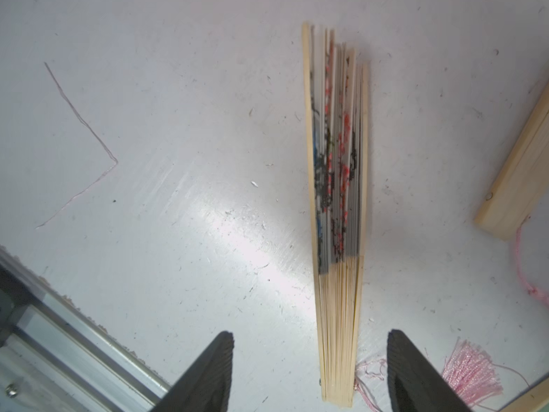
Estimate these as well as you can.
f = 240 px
Relative to the gripper's current aim, how far over and up or down is the pink tassel seen at 472,370? Round it. Answer in a sentence.
Depth aside, aligning with the pink tassel seen at 472,370 needs a move of 0.13 metres to the right and 0.08 metres down.
Estimate how far from the lens the pink tassel seen at 472,370 is. Round it. Answer in a sentence.
The pink tassel seen at 472,370 is at a depth of 0.16 metres.
